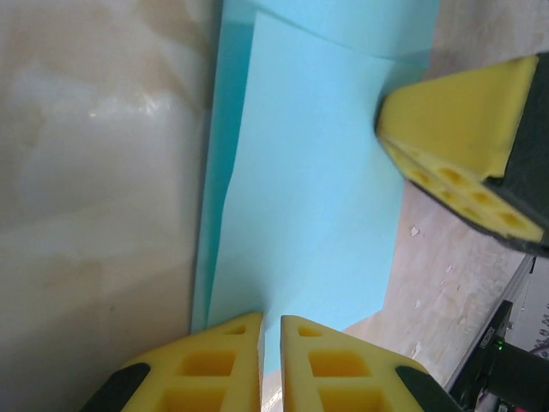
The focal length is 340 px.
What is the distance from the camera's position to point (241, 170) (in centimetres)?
7.7

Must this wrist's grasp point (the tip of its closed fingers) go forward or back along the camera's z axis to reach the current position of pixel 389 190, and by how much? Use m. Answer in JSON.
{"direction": "forward", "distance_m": 0.038}

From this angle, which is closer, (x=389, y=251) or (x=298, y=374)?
(x=298, y=374)

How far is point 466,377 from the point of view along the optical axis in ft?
1.15

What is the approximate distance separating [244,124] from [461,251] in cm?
21.9

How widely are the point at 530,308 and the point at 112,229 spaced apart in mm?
790

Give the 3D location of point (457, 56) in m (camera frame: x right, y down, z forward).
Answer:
(0.085, -0.069, 0.151)

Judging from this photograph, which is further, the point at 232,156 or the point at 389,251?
the point at 389,251

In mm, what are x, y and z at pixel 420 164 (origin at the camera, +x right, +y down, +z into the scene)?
(50, -15, 111)

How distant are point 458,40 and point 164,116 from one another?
14.5cm

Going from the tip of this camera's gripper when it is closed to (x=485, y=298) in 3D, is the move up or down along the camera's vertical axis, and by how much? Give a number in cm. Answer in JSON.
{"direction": "down", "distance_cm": 5.9}

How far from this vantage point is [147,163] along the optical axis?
2.46 inches

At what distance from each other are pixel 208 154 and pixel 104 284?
0.106 feet

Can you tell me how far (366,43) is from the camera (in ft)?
0.33

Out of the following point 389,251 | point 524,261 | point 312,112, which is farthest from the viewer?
point 524,261

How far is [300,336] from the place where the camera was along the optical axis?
0.08 meters

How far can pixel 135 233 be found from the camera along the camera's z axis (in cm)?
6.4

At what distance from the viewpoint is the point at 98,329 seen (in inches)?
2.48

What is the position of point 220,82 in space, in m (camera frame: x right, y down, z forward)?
(-0.010, -0.026, 0.069)

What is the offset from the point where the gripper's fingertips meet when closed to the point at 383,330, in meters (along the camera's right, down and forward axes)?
(0.055, 0.026, 0.071)

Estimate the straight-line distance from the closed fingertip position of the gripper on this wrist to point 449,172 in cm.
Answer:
7.3

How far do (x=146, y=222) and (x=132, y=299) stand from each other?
1.6 centimetres

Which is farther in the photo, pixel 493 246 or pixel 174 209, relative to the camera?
pixel 493 246

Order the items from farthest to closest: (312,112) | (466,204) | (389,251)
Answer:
(389,251)
(466,204)
(312,112)

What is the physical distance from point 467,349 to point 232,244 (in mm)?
368

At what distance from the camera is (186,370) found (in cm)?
7.0

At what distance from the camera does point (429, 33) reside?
0.13m
